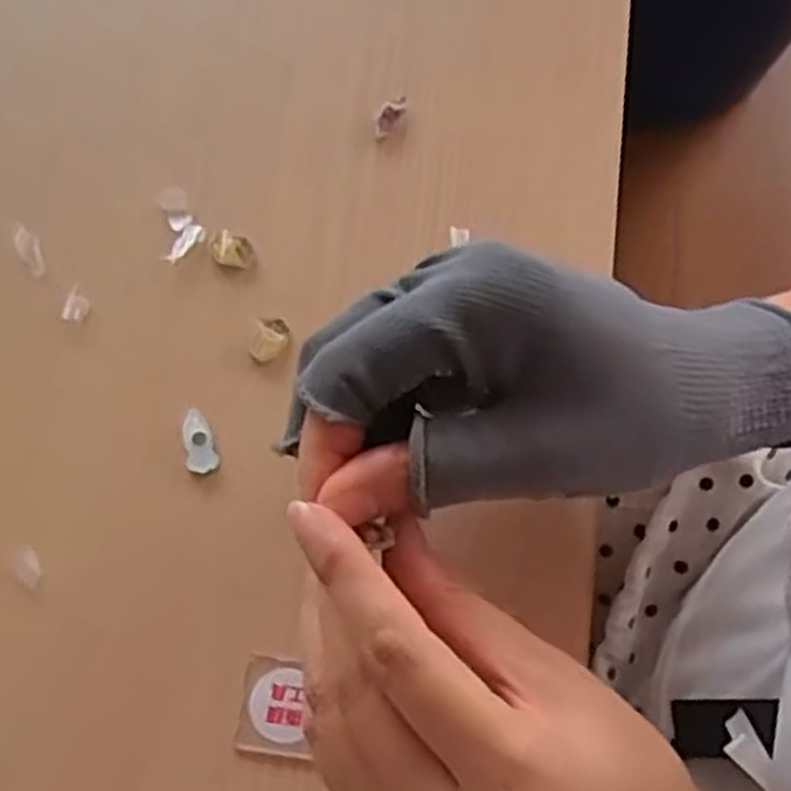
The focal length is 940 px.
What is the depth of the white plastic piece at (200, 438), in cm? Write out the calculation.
Opposite edges: (193, 408), (204, 477)
Real size ≈ 2.4 cm
Size in pixels = √((204 − 193)² + (477 − 408)²) = 70 px
Depth = focal length × real size ÷ size in pixels = 940 × 2.4 ÷ 70 = 32.2 cm
